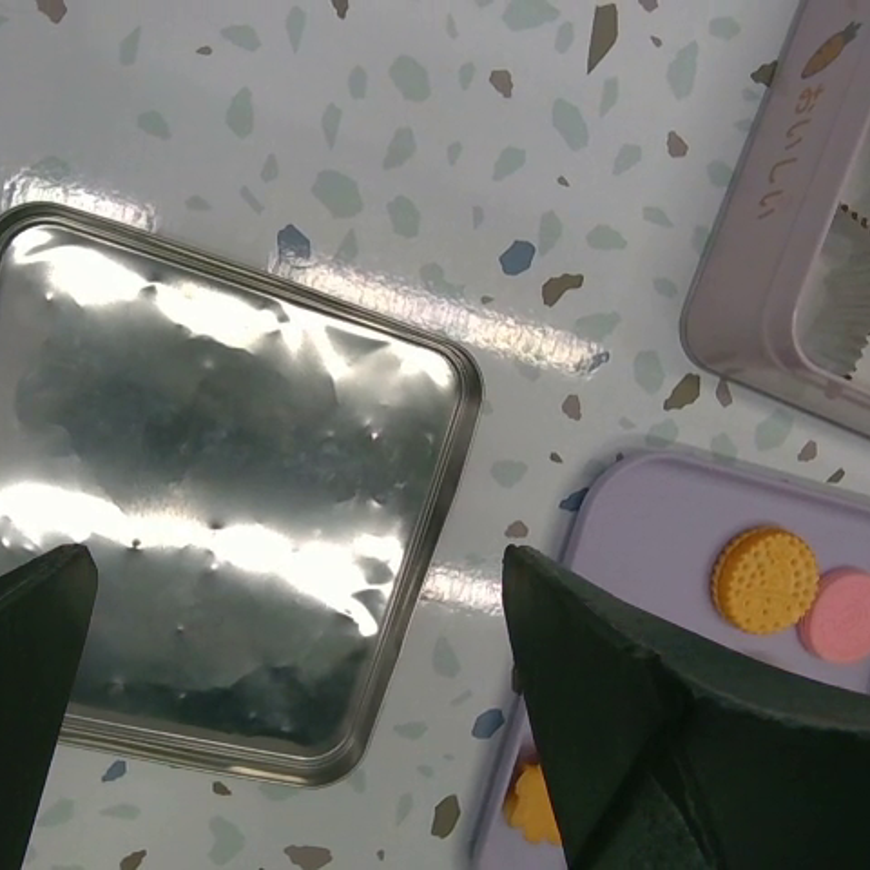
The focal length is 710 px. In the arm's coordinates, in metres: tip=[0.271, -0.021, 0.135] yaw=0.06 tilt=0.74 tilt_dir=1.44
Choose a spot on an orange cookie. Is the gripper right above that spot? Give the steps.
Orange cookie: pixel (763, 584)
Spot straight below the gripper: (252, 468)
Offset right in the image ~ 0.220 m
Offset up in the image ~ -0.056 m
Image right, in the arm's axes = (cos(yaw), sin(yaw)) = (cos(0.06), sin(0.06)) = (0.998, 0.060)
Image up, in the arm's axes = (-sin(yaw), cos(yaw)) = (-0.060, 0.998)
Move = offset right * image right + offset up * image up = 0.220 * (0.998, 0.060) + (-0.056) * (-0.060, 0.998) = (0.223, -0.043) m
New position = tip + move = (0.271, -0.021) + (0.223, -0.043) = (0.494, -0.064) m
Length of the move = sqrt(0.223**2 + (-0.043)**2) = 0.227 m
Lined up (within 0.02 m)? 0.227 >= 0.02, so no
